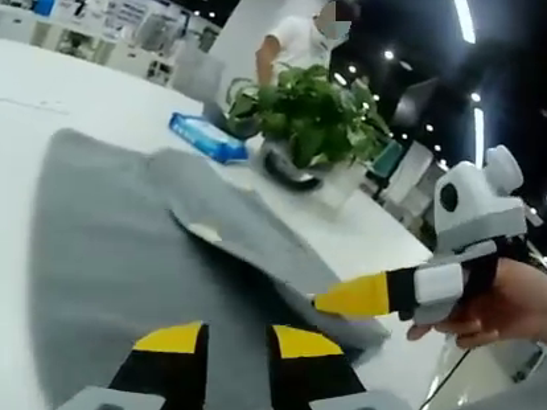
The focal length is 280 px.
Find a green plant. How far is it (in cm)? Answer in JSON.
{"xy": [329, 123], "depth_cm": 54.9}
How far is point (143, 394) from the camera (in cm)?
6.3
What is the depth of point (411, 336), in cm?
16.5
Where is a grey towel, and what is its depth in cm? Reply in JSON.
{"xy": [147, 245], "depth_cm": 23.8}
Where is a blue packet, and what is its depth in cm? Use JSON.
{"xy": [209, 139], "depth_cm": 54.8}
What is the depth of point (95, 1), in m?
3.902
